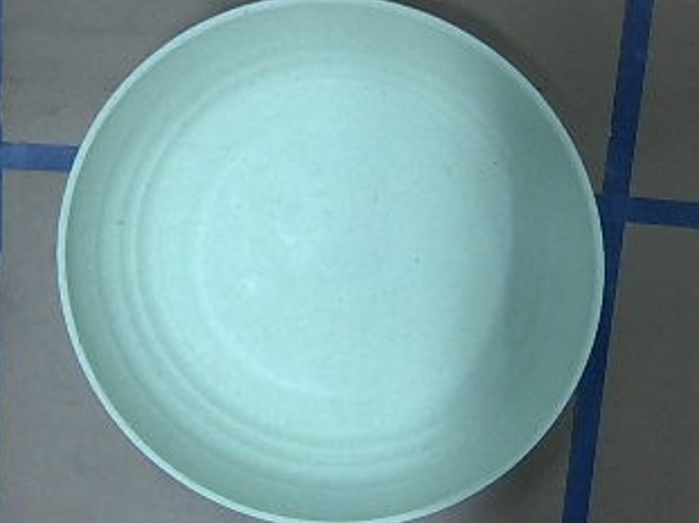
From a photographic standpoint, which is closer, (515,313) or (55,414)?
(515,313)

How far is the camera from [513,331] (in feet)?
1.322

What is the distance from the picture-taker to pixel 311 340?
415 millimetres

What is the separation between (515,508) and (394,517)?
56 mm

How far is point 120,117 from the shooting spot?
382mm

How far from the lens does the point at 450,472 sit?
406 millimetres

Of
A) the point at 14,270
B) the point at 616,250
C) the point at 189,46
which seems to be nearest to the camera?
the point at 189,46

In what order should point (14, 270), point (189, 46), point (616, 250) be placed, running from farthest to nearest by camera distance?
point (14, 270) > point (616, 250) > point (189, 46)

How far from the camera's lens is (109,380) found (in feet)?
1.334

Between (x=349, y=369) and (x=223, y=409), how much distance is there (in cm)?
5.3

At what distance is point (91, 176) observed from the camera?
0.388 meters

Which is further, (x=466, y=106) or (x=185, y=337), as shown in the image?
(x=185, y=337)

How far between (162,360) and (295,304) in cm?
5.7

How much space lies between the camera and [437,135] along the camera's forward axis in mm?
390

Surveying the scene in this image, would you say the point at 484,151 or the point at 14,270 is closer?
the point at 484,151

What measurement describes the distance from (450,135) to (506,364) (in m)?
0.092

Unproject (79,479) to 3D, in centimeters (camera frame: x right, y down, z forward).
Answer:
(-11.1, 9.0, 44.2)

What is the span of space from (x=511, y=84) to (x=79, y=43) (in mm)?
166

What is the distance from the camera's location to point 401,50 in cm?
37.7

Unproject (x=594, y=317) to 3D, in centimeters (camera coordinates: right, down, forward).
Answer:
(8.9, 2.0, 37.7)

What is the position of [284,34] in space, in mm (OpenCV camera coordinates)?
(-24, -83, 377)

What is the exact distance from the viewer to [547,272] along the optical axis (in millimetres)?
391

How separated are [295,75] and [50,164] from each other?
0.104 meters
